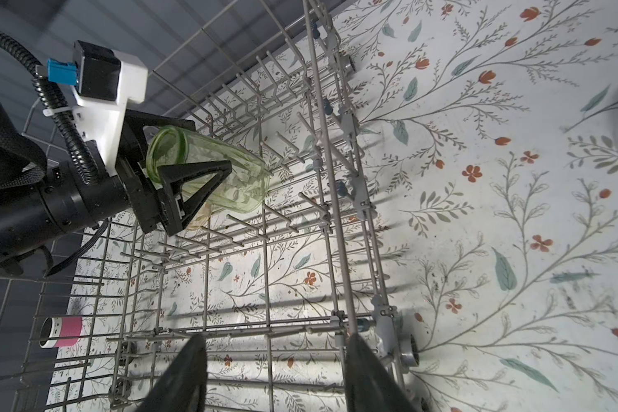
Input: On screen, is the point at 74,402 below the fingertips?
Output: yes
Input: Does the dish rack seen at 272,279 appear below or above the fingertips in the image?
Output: above
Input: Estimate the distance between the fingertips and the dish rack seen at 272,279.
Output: approx. 298 mm
